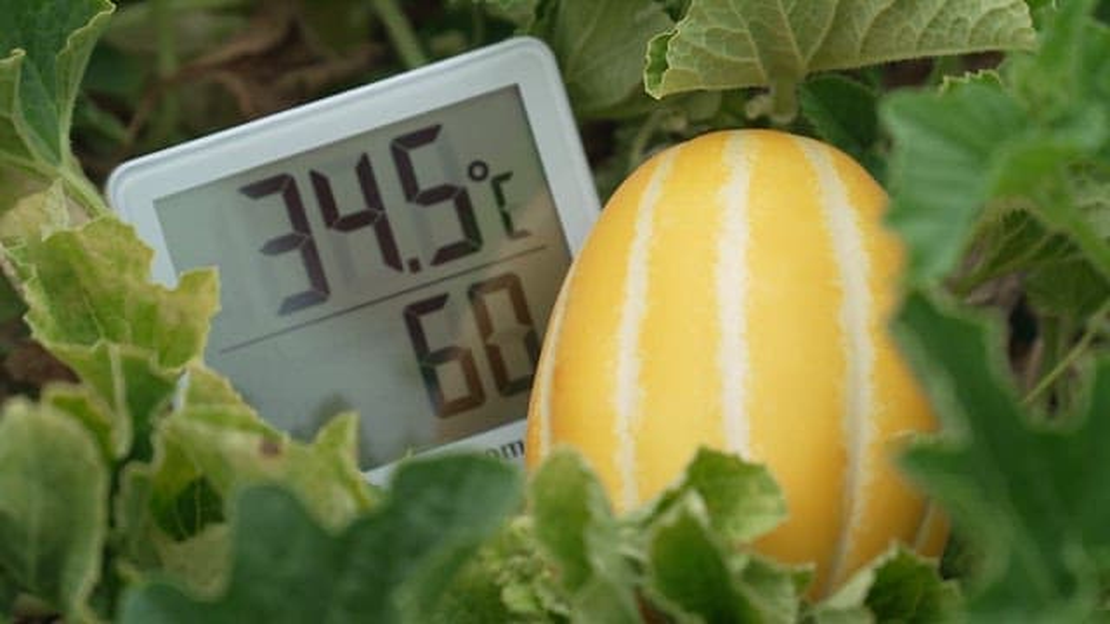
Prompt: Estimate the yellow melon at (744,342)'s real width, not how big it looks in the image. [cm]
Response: The real width of the yellow melon at (744,342) is roughly 9.0 cm.

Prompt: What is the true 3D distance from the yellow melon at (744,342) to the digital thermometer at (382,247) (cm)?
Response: From the yellow melon at (744,342) to the digital thermometer at (382,247) it is 12.9 cm.

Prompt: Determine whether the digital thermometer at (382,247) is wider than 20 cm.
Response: No.

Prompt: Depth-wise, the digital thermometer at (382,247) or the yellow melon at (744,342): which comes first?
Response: When the digital thermometer at (382,247) and the yellow melon at (744,342) are compared by distance to the camera, the closer is the yellow melon.

